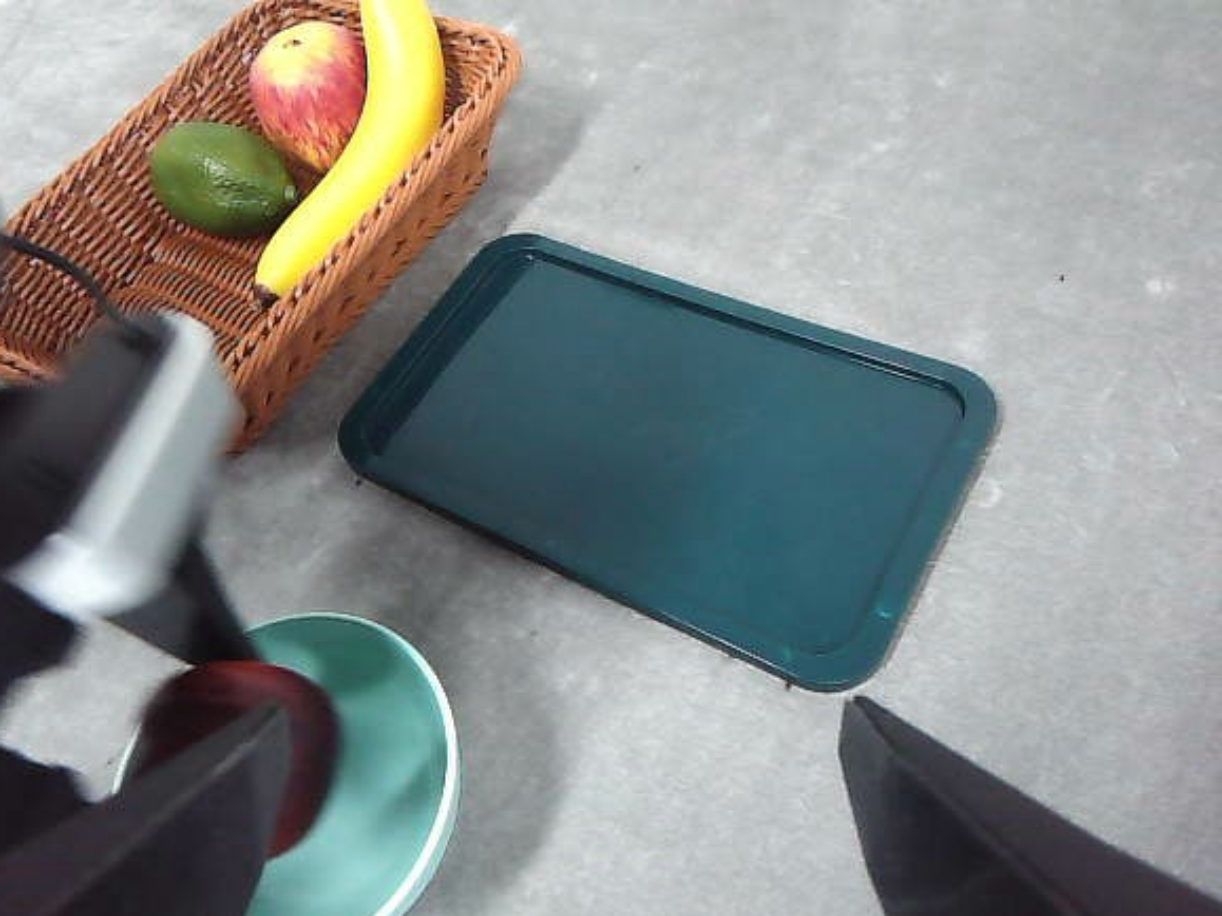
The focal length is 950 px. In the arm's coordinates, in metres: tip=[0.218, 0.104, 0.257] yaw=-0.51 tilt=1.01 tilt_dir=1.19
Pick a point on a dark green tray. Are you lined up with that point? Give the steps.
Dark green tray: pixel (682, 454)
Going straight down, the gripper lands: below the image
Error right in the image ~ 0.010 m
Error up in the image ~ 0.216 m
Image right, in the arm's axes = (cos(yaw), sin(yaw)) = (cos(-0.51), sin(-0.51)) = (0.873, -0.488)
Image up, in the arm's axes = (-sin(yaw), cos(yaw)) = (0.488, 0.873)
Move = error right * image right + error up * image up = 0.010 * (0.873, -0.488) + 0.216 * (0.488, 0.873) = (0.114, 0.184) m
Target = tip + move = (0.218, 0.104) + (0.114, 0.184) = (0.332, 0.288) m
Length of the move = sqrt(0.114**2 + 0.184**2) = 0.216 m
Lined up (within 0.02 m)? 0.216 >= 0.02, so no
